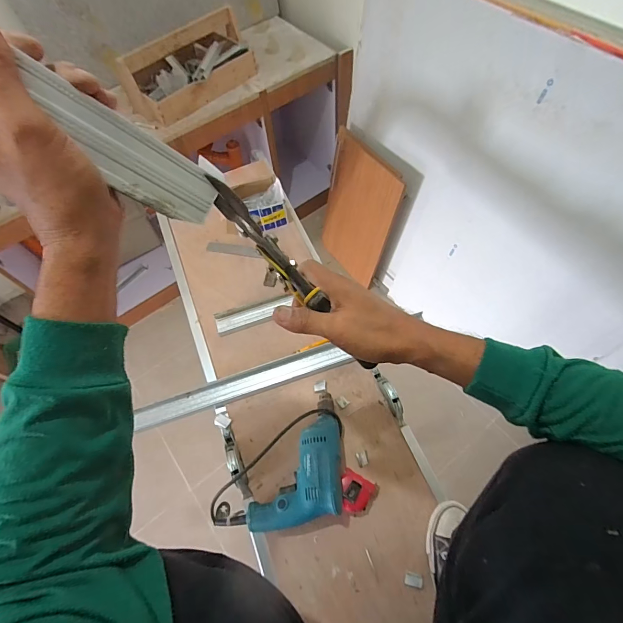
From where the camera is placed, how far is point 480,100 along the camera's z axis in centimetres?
110.0

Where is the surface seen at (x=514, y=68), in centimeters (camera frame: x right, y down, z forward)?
(54.8, -65.9, 98.1)

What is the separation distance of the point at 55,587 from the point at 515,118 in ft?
4.351

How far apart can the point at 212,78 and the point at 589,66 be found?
1170 millimetres

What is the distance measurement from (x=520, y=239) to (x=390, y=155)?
58.8 centimetres

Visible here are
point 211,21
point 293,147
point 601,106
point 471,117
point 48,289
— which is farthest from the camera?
point 293,147

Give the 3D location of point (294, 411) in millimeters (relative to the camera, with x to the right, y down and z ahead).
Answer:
(-35, 202, 734)

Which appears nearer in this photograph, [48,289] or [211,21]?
[48,289]

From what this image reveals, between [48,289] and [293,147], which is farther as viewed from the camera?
[293,147]

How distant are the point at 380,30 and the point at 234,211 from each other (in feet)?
4.111

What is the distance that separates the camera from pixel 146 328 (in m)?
1.797

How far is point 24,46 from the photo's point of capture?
0.740 ft

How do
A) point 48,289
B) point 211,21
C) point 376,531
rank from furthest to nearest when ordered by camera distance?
point 211,21 → point 376,531 → point 48,289

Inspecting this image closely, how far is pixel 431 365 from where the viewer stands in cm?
33.4

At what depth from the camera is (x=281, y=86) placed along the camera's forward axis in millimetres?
1425

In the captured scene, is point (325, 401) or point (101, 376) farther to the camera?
point (325, 401)

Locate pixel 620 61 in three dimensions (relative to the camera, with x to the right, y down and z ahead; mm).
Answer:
(692, -559, 811)

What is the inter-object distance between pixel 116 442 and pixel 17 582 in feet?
0.310

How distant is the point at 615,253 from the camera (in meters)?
1.007

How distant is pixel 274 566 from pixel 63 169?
66.0cm

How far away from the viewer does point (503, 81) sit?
1.020m

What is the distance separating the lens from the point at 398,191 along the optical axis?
1422 millimetres

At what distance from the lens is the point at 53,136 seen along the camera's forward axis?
0.746ft
